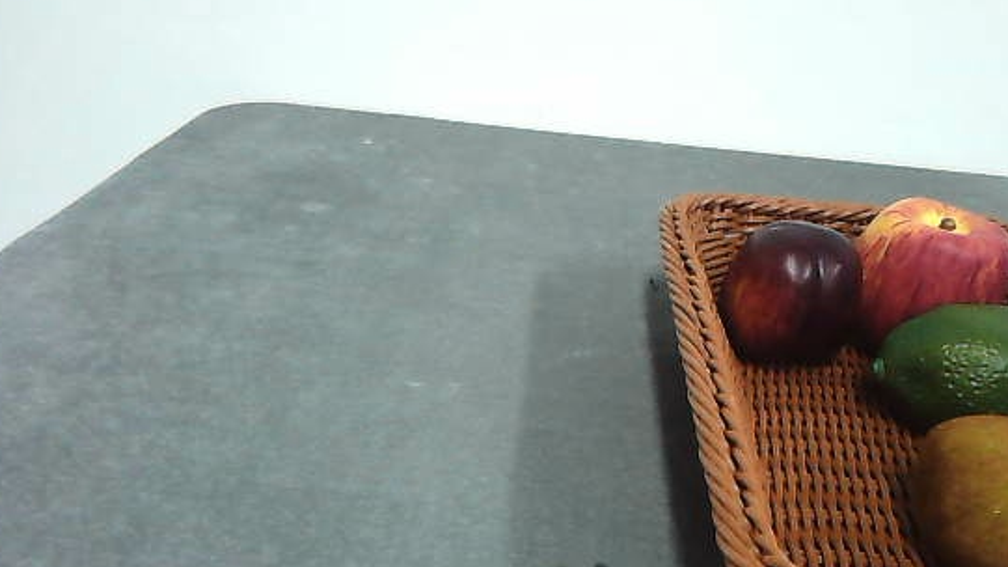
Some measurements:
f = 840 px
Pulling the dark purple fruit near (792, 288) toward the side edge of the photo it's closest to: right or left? right
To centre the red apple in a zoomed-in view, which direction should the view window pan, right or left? right
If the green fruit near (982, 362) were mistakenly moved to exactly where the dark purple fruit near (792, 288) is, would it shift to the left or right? left
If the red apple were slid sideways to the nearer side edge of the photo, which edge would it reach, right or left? right
